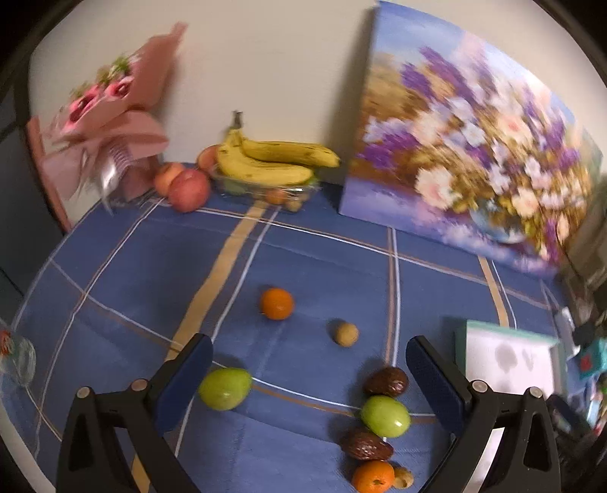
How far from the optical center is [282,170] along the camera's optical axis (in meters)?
0.35

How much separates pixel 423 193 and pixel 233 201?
327 millimetres

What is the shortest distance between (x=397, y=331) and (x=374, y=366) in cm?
5.3

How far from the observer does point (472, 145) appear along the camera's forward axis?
26.2 centimetres

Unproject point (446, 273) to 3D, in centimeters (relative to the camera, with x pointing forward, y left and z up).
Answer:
(32.5, -22.4, -1.2)

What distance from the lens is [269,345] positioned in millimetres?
234

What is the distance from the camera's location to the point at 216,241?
31.9 cm

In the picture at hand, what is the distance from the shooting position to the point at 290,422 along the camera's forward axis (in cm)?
18.5

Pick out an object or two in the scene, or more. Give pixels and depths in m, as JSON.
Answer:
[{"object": "green fruit", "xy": [224, 388], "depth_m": 0.174}, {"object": "blue cloth", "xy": [159, 266], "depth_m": 0.280}]

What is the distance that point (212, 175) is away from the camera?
0.34 metres

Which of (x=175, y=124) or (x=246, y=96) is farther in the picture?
(x=175, y=124)

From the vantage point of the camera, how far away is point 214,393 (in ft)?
0.56

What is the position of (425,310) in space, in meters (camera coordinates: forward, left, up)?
(0.279, -0.159, -0.058)

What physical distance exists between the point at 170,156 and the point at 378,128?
0.47 m

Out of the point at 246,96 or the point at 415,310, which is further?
the point at 246,96

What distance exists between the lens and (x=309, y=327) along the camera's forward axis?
25.3 cm

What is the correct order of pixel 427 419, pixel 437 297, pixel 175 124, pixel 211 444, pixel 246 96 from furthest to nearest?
pixel 175 124 → pixel 246 96 → pixel 437 297 → pixel 427 419 → pixel 211 444

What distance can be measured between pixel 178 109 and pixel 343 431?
2.033ft
